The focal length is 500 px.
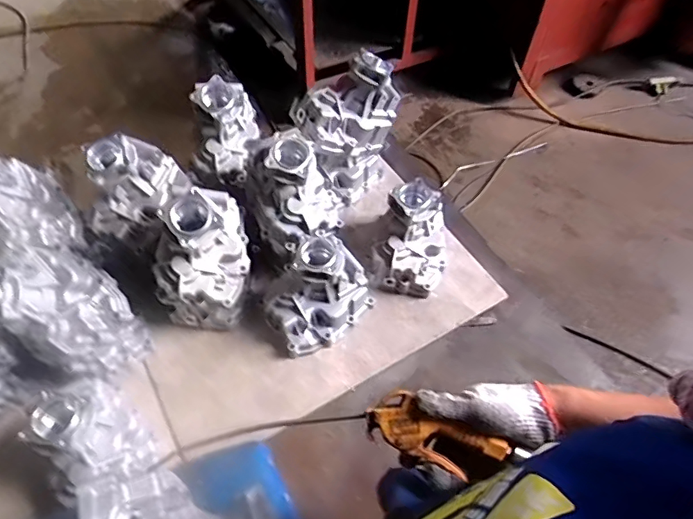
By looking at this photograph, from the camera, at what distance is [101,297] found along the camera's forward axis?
970 millimetres

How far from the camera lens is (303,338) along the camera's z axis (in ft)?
3.539

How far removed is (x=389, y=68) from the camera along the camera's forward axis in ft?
3.867

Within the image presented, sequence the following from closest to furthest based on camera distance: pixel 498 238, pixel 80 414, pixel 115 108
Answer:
pixel 80 414 < pixel 498 238 < pixel 115 108

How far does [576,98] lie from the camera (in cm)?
241.5

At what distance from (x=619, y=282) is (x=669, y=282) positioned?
7.30 inches

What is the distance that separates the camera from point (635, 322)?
66.79 inches

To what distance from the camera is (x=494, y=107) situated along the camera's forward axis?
92.32 inches

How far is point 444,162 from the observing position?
2.136 metres

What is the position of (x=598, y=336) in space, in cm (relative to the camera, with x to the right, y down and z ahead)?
(83.7, 25.7, 165.1)

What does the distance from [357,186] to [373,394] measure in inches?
22.35

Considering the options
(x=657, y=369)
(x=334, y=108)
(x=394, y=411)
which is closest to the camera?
(x=394, y=411)

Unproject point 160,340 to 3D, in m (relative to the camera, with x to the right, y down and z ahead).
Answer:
(-0.424, 0.184, 1.133)

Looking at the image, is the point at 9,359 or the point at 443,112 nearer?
the point at 9,359

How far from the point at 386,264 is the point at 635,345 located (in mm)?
1018

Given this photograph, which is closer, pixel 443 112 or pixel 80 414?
pixel 80 414

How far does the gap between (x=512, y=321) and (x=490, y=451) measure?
74.2 cm

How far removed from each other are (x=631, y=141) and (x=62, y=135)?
2.585m

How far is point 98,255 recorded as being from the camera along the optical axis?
1.176 meters

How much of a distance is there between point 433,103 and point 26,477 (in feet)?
6.623

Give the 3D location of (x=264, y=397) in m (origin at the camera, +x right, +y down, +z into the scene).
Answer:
(-0.171, 0.288, 1.035)

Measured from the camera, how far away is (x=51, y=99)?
7.044 ft

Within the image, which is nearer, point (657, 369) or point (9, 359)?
point (9, 359)
